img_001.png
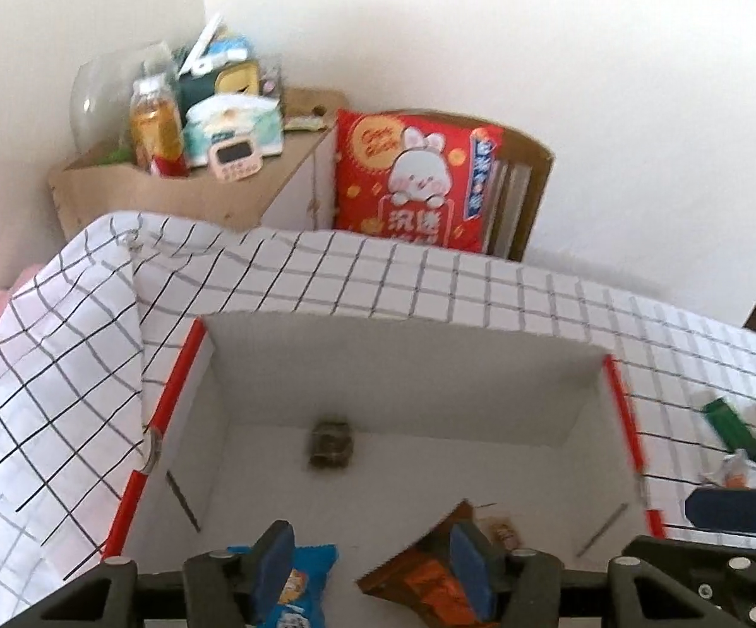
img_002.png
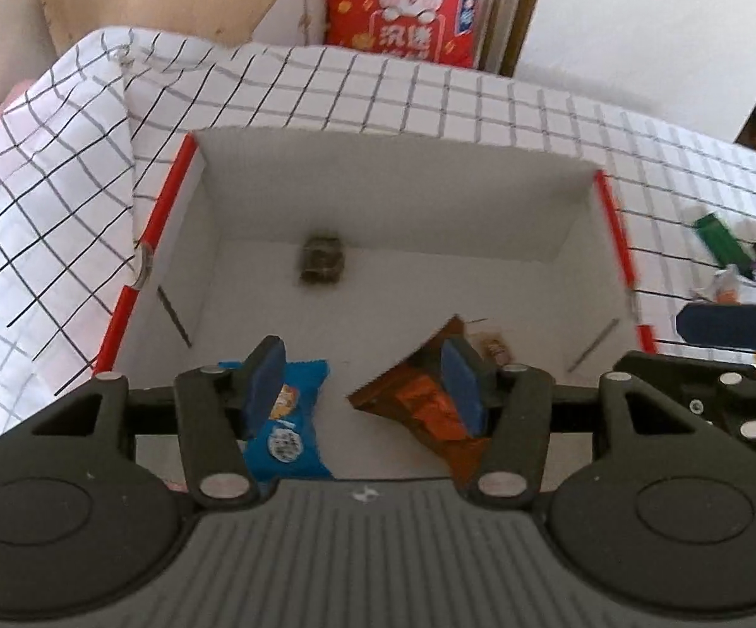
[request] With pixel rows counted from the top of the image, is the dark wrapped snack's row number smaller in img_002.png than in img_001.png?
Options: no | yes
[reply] yes
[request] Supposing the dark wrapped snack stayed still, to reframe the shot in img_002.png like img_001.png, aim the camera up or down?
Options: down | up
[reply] up
